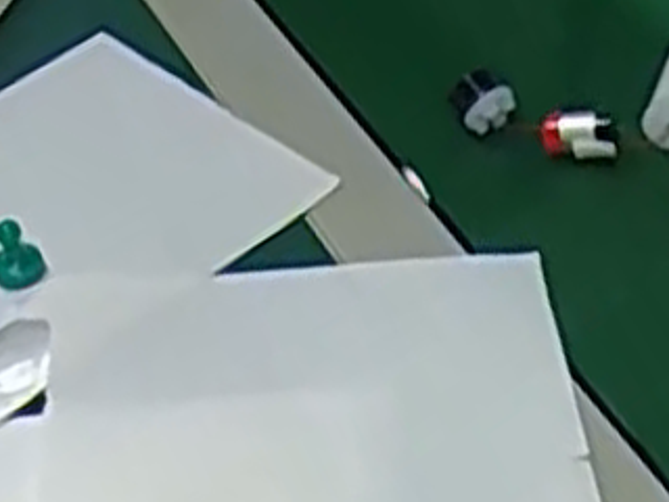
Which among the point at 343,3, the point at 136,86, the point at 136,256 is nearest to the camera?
the point at 136,256

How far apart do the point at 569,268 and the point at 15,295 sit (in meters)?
0.204

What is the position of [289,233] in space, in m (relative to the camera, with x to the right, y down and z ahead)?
(-0.017, -0.007, 0.560)

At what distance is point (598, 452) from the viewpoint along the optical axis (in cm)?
46.9

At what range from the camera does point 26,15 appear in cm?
68.2

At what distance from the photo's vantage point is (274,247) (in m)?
0.558

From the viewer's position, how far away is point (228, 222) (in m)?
0.555

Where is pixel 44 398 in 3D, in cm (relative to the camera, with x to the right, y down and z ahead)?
(-9.7, 4.9, 50.7)

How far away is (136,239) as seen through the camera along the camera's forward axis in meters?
0.558

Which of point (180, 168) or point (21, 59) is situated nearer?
point (180, 168)

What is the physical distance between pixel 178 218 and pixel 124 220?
0.069 feet

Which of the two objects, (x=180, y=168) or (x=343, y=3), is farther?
(x=343, y=3)

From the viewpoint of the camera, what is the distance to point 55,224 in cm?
56.8

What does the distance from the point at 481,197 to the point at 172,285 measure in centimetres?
13.3

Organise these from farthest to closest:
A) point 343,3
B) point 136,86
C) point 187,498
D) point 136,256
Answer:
point 343,3 > point 136,86 > point 136,256 > point 187,498

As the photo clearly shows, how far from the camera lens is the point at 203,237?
0.553 metres

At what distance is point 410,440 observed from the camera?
1.551 feet

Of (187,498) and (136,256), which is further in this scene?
(136,256)

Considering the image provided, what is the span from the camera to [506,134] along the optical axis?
59.1 cm

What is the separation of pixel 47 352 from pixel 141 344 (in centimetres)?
3.2

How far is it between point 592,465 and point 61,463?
16.6 cm

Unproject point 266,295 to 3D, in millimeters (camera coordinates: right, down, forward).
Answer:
(-24, 16, 534)

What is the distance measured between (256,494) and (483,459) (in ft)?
0.229
